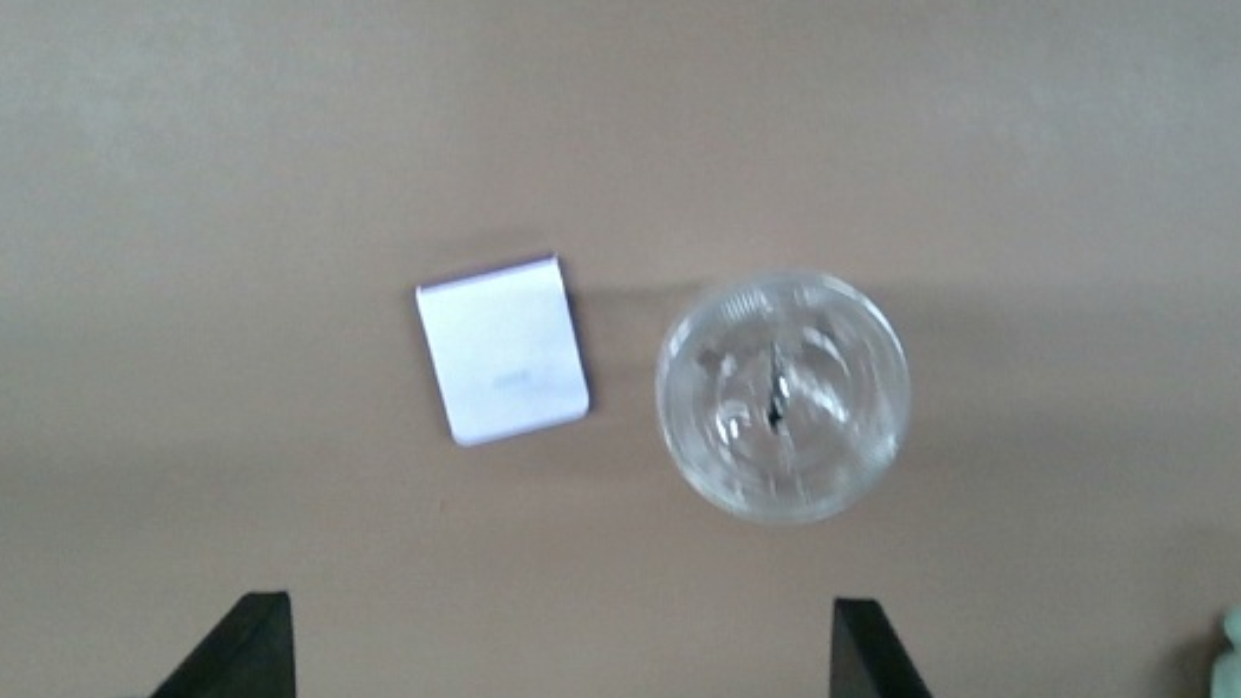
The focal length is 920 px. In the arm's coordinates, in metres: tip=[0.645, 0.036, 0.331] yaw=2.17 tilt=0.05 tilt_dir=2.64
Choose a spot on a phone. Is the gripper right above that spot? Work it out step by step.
Phone: at (502, 349)
Spot straight below the gripper: (580, 340)
Gap right in the image: about -0.041 m
Gap up in the image: about -0.002 m
Image right, in the arm's axes = (cos(yaw), sin(yaw)) = (cos(2.17), sin(2.17)) = (-0.564, 0.826)
Image up, in the arm's axes = (-sin(yaw), cos(yaw)) = (-0.826, -0.564)
Move = gap right * image right + gap up * image up = -0.041 * (-0.564, 0.826) + (-0.002) * (-0.826, -0.564) = (0.025, -0.033) m
Goal = tip + move = (0.645, 0.036) + (0.025, -0.033) = (0.670, 0.003) m
Distance to move = sqrt(0.025^2 + (-0.033)^2) = 0.041 m
Lined up (within 0.02 m)? 0.041 >= 0.02, so no
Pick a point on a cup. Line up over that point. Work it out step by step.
Cup: at (781, 396)
Spot straight below the gripper: (580, 340)
Gap right in the image: about 0.079 m
Gap up in the image: about -0.002 m
Image right, in the arm's axes = (cos(yaw), sin(yaw)) = (cos(2.17), sin(2.17)) = (-0.564, 0.826)
Image up, in the arm's axes = (-sin(yaw), cos(yaw)) = (-0.826, -0.564)
Move = gap right * image right + gap up * image up = 0.079 * (-0.564, 0.826) + (-0.002) * (-0.826, -0.564) = (-0.043, 0.066) m
Goal = tip + move = (0.645, 0.036) + (-0.043, 0.066) = (0.602, 0.102) m
Distance to move = sqrt((-0.043)^2 + 0.066^2) = 0.079 m
Lined up already (within 0.02 m)? 0.079 >= 0.02, so no
